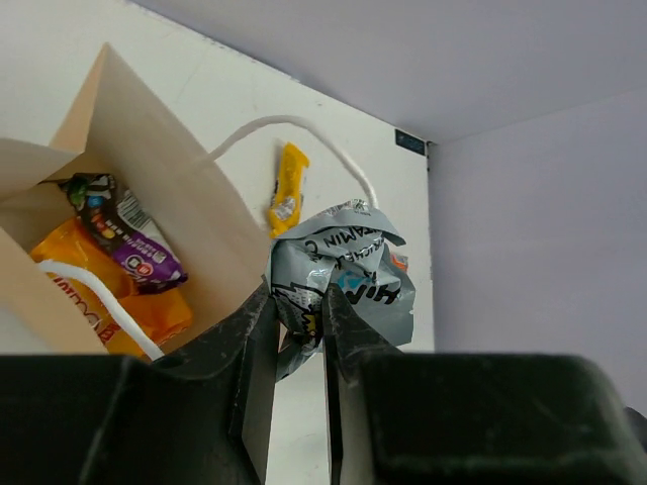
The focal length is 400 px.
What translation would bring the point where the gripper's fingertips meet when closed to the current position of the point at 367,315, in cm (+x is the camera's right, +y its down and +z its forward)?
(2.6, 1.2, 1.3)

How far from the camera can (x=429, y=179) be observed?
0.919 meters

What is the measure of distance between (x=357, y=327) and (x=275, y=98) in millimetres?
554

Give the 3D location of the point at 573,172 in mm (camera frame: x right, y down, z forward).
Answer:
(463, -133, 706)

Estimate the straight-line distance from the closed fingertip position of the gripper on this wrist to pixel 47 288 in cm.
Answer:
11.8

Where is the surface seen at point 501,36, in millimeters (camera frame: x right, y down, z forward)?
(249, -280, 525)

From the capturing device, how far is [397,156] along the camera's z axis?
79.4cm

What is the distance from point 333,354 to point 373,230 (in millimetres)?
77

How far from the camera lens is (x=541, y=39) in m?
0.532

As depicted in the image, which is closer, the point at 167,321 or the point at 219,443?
the point at 219,443

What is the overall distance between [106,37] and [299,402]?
525 millimetres

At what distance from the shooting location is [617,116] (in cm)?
66.4

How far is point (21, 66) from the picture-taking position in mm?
381

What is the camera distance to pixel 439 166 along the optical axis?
2.969ft

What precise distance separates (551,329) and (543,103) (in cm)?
41.0

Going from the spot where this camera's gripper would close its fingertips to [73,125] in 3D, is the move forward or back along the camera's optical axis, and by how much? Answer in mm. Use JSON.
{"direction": "forward", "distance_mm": 53}

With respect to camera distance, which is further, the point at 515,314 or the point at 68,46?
the point at 515,314

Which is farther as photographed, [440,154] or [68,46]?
[440,154]

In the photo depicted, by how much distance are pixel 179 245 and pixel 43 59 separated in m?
0.272

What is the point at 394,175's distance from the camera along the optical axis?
0.783 m

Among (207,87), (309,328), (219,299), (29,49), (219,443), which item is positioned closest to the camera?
(219,443)

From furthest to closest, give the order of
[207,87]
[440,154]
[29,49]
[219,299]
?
[440,154] > [207,87] > [29,49] > [219,299]

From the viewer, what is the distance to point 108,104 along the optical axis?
0.209 metres

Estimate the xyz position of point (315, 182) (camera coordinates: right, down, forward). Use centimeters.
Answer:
(0.0, -10.2, 63.5)

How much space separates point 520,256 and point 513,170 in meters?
0.171

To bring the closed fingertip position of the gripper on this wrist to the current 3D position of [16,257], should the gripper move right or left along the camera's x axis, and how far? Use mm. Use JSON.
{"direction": "left", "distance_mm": 122}

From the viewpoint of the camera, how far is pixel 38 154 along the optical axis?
17.0 cm
